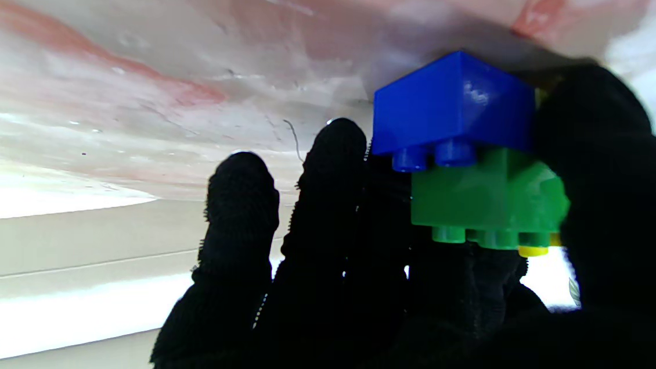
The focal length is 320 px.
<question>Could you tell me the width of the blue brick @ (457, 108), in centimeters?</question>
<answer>My estimate is 2.5 cm.</answer>
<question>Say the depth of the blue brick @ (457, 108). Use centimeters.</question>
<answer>6.7 cm from the camera.</answer>
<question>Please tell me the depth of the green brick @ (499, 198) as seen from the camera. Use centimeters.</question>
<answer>Estimated at 7.3 cm.</answer>
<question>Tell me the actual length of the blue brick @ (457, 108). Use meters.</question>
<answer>close to 0.041 m</answer>
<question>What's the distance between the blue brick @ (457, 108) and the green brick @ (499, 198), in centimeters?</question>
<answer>approx 2.3 cm</answer>
